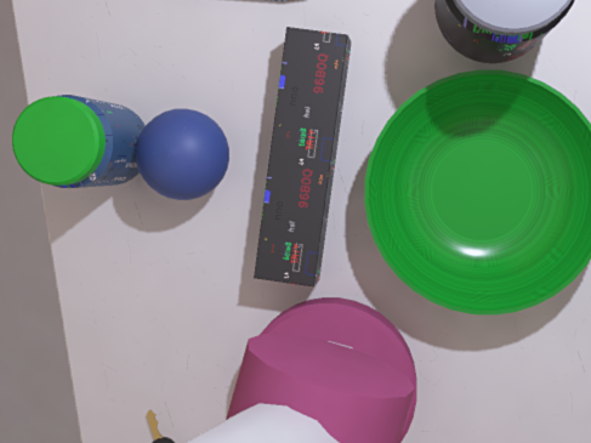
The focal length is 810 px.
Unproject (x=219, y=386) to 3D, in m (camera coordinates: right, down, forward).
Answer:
(-0.059, 0.128, 0.640)

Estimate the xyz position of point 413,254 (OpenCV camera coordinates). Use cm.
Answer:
(8.7, 2.4, 58.8)

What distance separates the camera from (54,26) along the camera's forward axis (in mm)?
638

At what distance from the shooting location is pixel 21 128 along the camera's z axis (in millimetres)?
538

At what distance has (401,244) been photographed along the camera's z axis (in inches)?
23.05

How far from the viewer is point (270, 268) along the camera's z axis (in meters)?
0.589

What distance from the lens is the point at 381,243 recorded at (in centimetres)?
57.0

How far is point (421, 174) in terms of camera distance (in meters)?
0.601

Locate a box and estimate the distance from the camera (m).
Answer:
[302,155], 0.580 m

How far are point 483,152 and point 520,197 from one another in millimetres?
43

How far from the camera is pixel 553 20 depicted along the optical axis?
1.567 ft

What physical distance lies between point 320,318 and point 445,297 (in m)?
0.092

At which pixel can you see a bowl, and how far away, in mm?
[488,192], 596 mm

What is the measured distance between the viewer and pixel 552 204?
1.917 feet
